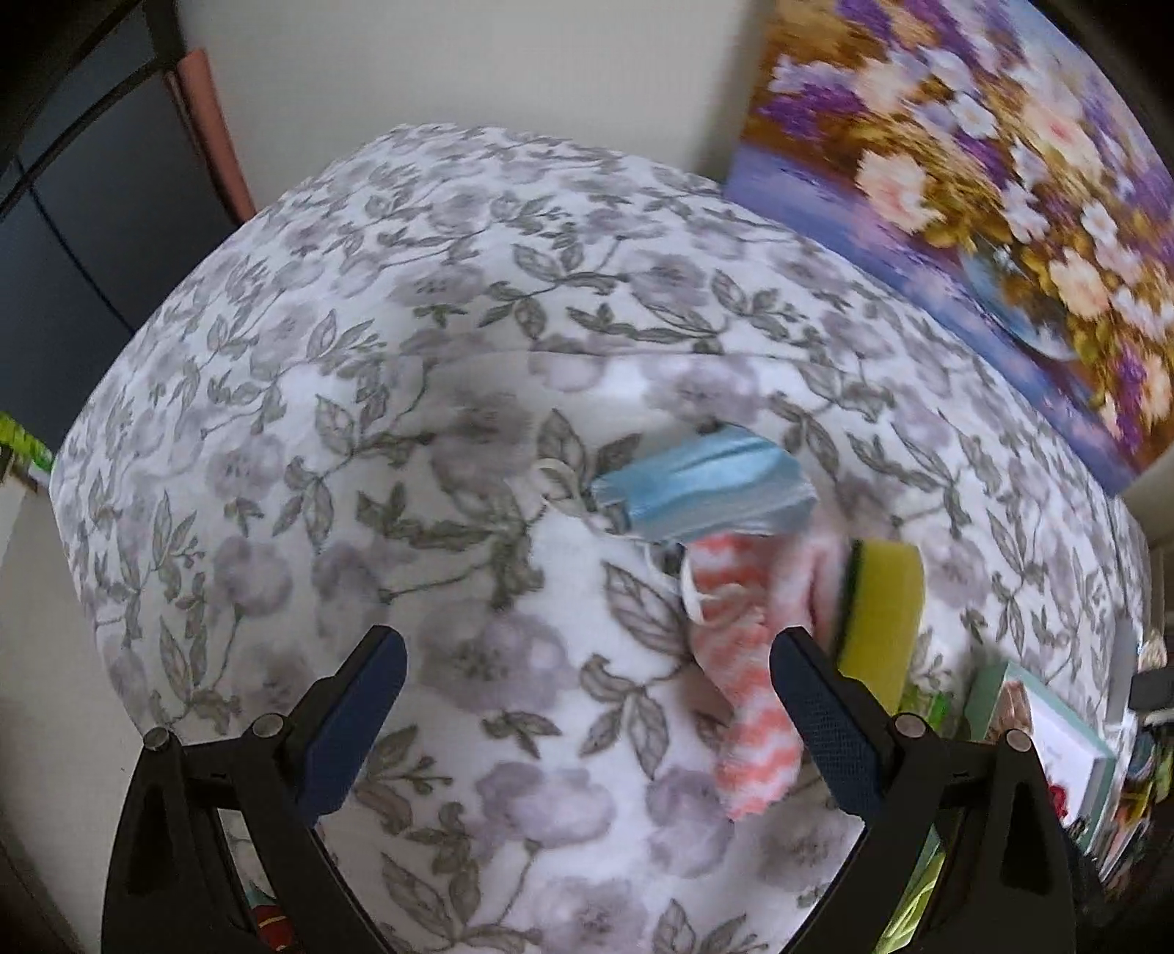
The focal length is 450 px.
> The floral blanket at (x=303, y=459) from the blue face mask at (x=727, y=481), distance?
24.7cm
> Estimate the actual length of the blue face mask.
10.1cm
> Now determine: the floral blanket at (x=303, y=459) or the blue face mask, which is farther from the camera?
The floral blanket
